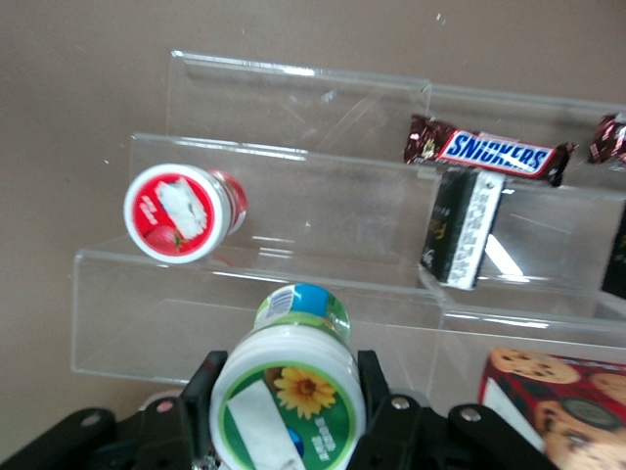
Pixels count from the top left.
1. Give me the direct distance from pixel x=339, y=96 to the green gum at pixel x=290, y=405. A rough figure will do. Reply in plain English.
They're about 30 centimeters apart.
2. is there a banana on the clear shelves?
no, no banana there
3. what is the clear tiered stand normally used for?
it's used to display small items on stepped levels.
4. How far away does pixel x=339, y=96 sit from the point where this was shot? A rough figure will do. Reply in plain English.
About 36 centimeters.
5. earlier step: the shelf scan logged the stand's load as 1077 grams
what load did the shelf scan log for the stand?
1077 grams
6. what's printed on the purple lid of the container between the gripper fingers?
the lid is green, not purple, and it has a yellow flower
